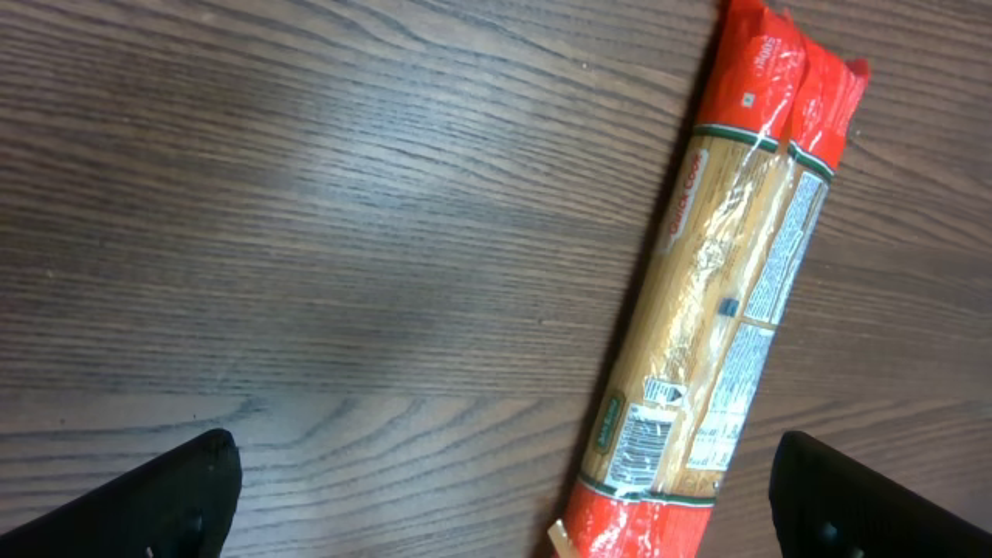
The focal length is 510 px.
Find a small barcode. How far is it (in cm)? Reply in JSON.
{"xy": [642, 442], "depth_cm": 24.6}
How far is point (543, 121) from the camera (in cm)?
21.9
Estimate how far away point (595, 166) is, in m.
0.233
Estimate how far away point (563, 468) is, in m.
0.267
